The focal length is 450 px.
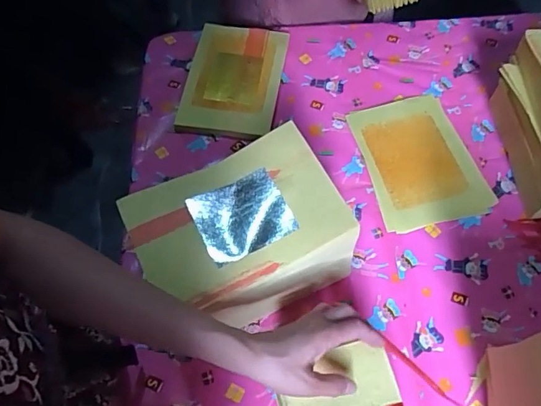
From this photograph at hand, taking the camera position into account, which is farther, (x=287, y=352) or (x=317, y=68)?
(x=317, y=68)

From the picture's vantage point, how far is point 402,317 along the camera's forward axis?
2.006ft

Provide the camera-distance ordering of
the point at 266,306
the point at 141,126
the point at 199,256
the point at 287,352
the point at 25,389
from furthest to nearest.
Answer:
the point at 141,126, the point at 266,306, the point at 199,256, the point at 287,352, the point at 25,389

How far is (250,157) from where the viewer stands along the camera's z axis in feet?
1.757

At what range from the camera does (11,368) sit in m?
0.278

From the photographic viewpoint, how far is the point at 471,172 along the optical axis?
70.1 cm

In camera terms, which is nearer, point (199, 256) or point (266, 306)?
point (199, 256)

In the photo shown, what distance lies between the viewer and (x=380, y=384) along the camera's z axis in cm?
46.2

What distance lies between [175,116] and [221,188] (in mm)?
294

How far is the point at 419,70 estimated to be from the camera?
31.38 inches

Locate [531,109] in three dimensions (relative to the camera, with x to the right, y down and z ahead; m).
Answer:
(0.375, -0.135, 0.626)

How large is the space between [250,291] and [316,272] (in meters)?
0.101

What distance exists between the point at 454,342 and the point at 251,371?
0.325 m

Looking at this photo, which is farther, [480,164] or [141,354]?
[480,164]

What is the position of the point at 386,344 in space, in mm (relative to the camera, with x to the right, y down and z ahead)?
(125, 152, 480)

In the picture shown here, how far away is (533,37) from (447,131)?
0.184 m

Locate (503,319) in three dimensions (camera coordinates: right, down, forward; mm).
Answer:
(320, 159, 600)

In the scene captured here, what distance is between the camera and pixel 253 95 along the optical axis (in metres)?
0.794

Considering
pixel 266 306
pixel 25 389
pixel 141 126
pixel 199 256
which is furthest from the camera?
pixel 141 126

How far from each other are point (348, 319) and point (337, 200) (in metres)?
0.129

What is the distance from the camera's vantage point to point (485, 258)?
2.098 ft

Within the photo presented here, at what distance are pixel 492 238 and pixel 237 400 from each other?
16.81 inches

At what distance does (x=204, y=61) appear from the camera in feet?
2.681
